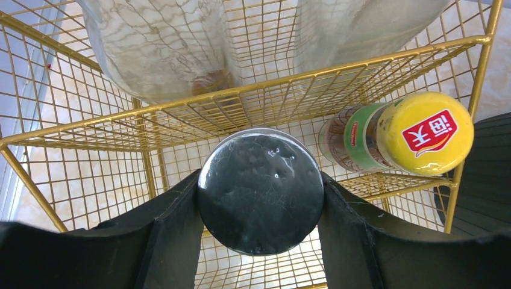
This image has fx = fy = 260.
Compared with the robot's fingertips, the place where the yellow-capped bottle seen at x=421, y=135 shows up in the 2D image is higher.
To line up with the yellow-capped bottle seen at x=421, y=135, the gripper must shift right.
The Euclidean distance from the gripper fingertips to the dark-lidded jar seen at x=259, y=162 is 1.6 inches.
